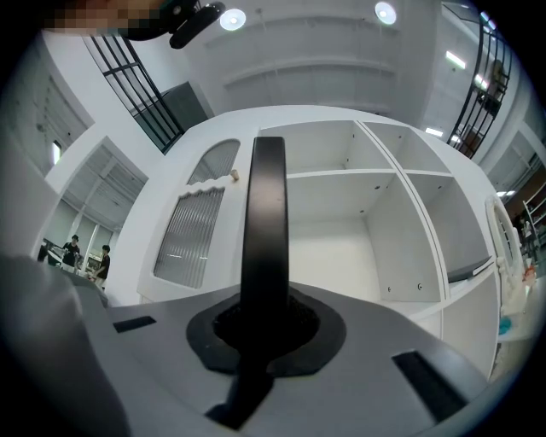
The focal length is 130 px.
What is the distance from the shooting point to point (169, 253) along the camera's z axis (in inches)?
10.36

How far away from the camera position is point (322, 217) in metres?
0.448

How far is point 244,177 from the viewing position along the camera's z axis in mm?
316

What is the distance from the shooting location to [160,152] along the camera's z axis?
4.468ft

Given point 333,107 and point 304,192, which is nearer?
point 304,192

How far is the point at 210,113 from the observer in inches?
83.37

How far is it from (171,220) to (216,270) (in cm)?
23.8

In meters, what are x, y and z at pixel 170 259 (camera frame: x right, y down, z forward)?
(-0.246, 0.103, 0.253)

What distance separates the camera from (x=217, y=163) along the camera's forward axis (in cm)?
40.1

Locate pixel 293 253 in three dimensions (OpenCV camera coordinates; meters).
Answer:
(0.072, 0.132, 0.449)

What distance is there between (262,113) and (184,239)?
1645 millimetres

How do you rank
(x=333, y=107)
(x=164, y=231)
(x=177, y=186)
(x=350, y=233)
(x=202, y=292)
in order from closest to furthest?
(x=202, y=292) → (x=164, y=231) → (x=177, y=186) → (x=350, y=233) → (x=333, y=107)

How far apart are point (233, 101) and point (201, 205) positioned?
221.2 centimetres

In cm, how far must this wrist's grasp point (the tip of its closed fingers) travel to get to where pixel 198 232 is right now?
23.6

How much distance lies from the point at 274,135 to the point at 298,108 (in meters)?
1.117

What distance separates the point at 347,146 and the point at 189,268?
2.338ft

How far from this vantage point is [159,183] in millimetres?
1061

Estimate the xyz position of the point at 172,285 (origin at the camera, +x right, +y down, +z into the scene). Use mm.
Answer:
(-211, 145, 213)

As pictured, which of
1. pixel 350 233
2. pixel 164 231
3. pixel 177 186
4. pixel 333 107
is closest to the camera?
pixel 164 231

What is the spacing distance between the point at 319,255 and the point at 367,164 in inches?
14.47

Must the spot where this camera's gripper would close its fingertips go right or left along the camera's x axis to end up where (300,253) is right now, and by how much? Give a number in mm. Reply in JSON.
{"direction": "right", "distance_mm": 106}

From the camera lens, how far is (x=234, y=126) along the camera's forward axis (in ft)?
4.056

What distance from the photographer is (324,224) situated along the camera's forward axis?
472 millimetres

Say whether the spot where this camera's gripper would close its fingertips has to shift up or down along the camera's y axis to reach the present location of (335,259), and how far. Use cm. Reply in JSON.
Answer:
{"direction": "down", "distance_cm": 9.4}

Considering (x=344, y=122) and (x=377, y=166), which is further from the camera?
(x=344, y=122)

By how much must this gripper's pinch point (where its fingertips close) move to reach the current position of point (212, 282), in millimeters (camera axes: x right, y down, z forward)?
(-100, 63, 94)

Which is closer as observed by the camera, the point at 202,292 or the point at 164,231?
the point at 202,292
